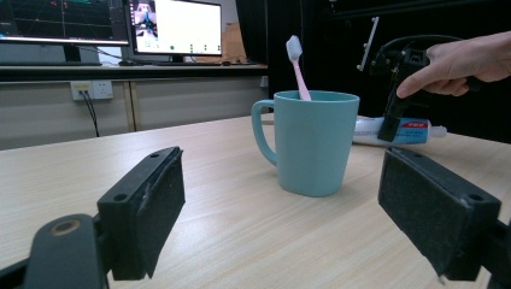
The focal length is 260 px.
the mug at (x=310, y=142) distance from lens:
25.0 cm.
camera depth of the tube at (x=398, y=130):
40.4 cm.
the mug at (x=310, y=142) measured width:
10.8 cm.
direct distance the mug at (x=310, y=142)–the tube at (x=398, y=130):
23.1 cm.
